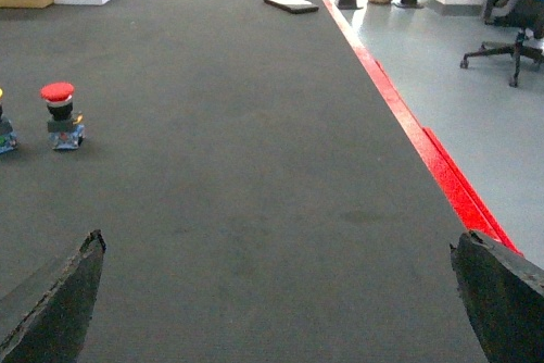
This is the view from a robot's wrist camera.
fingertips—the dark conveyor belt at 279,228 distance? Close to 32.7 centimetres.
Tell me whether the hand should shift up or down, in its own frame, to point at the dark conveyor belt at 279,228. Go down.
